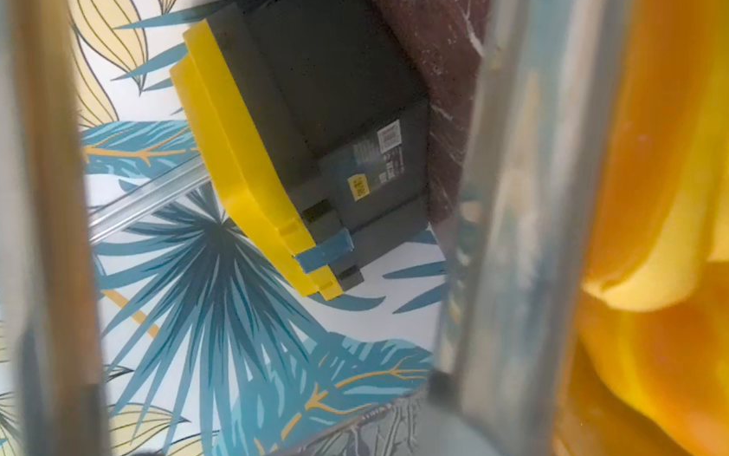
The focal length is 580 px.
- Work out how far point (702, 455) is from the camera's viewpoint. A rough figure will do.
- Maybe 6 inches.
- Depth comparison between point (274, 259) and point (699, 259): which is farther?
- That would be point (274, 259).
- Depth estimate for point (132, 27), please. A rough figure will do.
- Its depth is about 18 inches.
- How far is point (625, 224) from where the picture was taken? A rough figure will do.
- That's 5 inches.
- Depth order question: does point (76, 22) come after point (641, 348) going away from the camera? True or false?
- True.
